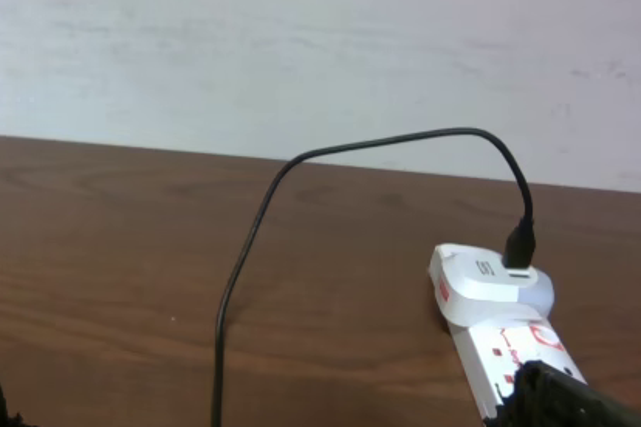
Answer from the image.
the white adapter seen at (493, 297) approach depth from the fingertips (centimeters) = 20
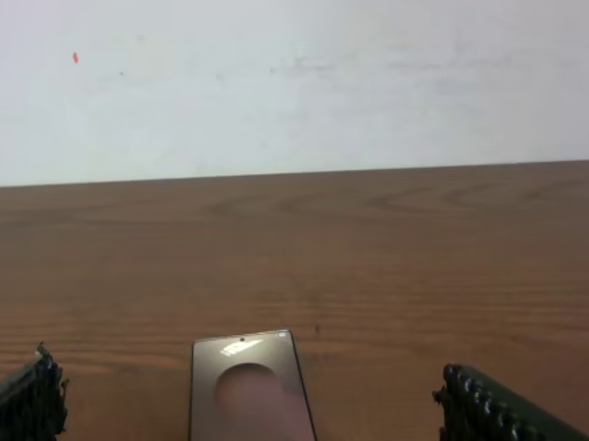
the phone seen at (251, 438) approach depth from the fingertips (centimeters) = 12
